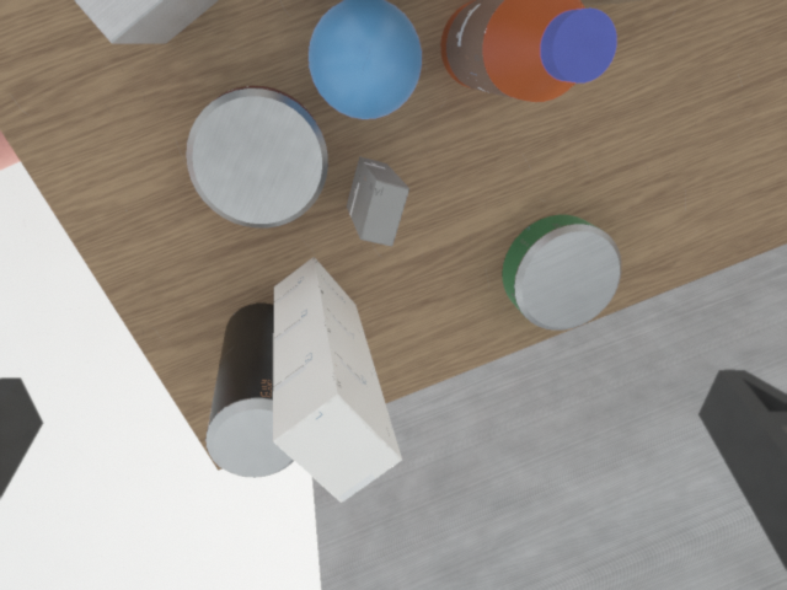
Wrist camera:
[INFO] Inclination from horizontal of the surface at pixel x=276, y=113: 0 degrees
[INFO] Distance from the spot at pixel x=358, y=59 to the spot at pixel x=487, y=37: 6.9cm
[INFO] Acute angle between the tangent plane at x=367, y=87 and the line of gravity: 65 degrees
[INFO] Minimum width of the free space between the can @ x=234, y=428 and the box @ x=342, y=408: 0.5cm
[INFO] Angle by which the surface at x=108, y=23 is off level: 1 degree
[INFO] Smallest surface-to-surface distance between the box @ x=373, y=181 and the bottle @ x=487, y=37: 7.1cm
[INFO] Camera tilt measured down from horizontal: 64 degrees
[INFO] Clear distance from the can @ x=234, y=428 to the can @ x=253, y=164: 6.4cm
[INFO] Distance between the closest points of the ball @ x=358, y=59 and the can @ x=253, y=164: 1.3cm
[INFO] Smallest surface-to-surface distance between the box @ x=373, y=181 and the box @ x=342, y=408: 4.4cm
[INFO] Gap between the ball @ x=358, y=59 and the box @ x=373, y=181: 2.9cm
